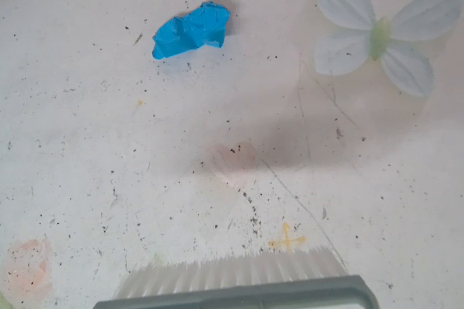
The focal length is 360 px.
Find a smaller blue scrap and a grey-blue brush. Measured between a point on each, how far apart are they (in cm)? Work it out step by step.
Smaller blue scrap: pixel (197, 29), depth ~ 27.8 cm
Grey-blue brush: pixel (318, 285), depth ~ 10.6 cm
Difference in the image plane ~ 13.2 cm
Depth difference = 27.8 - 10.6 = 17.2 cm
Distance = sqrt(difference in the image plane**2 + depth difference**2) = sqrt(13.2**2 + 17.2**2) = 21.7 cm
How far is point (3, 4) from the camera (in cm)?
31.6
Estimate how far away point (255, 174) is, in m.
0.26
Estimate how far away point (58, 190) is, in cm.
28.1
